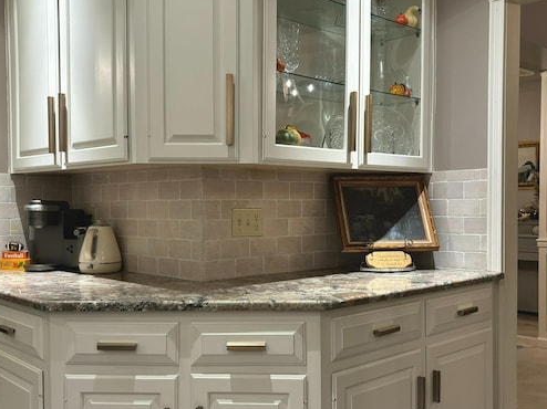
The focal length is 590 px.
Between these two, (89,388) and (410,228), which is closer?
(89,388)

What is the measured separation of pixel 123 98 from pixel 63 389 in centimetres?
100

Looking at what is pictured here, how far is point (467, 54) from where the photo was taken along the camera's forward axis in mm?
2640

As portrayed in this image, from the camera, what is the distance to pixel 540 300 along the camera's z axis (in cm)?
488

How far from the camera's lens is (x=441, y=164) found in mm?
2741

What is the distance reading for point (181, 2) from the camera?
2.02m

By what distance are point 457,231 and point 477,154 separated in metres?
0.35

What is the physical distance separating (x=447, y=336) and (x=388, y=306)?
413mm

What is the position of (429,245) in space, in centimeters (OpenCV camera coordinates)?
(69, 19, 267)

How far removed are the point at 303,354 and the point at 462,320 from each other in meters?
0.86

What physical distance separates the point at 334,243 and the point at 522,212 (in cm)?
408

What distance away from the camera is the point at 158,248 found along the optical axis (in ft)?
8.08

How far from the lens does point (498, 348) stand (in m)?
2.55

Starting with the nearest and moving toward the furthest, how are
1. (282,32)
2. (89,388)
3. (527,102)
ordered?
(89,388) < (282,32) < (527,102)

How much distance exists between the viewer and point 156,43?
2029 mm

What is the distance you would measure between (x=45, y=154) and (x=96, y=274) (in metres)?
0.55

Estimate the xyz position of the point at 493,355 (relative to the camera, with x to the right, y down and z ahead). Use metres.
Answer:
(0.94, 0.65, 2.54)

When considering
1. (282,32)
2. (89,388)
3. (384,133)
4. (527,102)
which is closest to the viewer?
(89,388)

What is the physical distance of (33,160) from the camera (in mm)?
2544

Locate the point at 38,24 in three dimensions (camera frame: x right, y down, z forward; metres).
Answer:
(-0.99, -0.76, 2.49)

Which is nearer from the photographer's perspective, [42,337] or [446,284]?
[42,337]

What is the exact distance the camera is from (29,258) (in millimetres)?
2742

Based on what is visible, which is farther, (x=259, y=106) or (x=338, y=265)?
(x=338, y=265)
